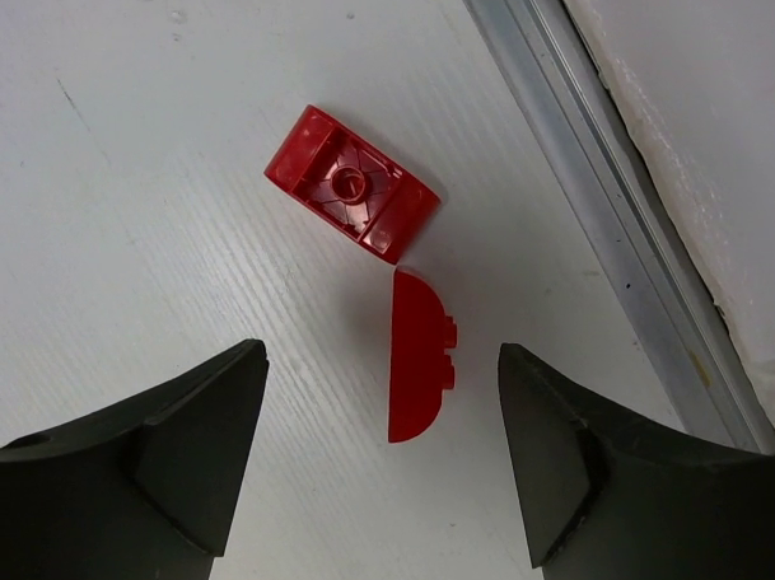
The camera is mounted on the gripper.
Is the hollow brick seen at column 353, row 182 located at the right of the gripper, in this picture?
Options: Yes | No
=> No
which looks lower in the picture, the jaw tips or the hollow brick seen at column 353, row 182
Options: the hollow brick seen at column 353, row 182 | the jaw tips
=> the jaw tips
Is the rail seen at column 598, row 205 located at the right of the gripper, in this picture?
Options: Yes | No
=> Yes
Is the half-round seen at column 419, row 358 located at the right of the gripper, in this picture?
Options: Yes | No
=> Yes
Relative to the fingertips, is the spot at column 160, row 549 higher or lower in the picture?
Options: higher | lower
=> lower
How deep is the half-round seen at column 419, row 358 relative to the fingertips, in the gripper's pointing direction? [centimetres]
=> 1.6 cm
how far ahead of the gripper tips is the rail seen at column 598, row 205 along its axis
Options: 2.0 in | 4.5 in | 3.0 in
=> 3.0 in
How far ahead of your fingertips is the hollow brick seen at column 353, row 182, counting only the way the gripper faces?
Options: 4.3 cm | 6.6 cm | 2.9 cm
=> 6.6 cm
